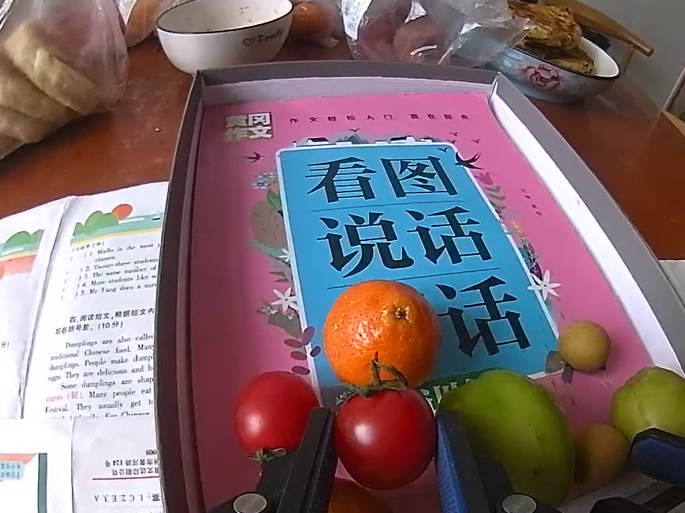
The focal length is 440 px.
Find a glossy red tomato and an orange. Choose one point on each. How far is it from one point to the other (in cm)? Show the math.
Glossy red tomato: at (275, 405), depth ≈ 13.1 cm
Orange: at (389, 319), depth ≈ 13.9 cm
Difference across the image ≈ 4.5 cm
Depth difference = 13.9 − 13.1 = 0.8 cm
Total distance = √(difference across the image² + depth difference²) = √(4.5² + 0.8²) = 4.6 cm
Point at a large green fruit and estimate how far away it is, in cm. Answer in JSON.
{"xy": [513, 424], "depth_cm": 12.7}
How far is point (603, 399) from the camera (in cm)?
18.1
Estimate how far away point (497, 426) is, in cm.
12.7
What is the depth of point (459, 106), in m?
0.299
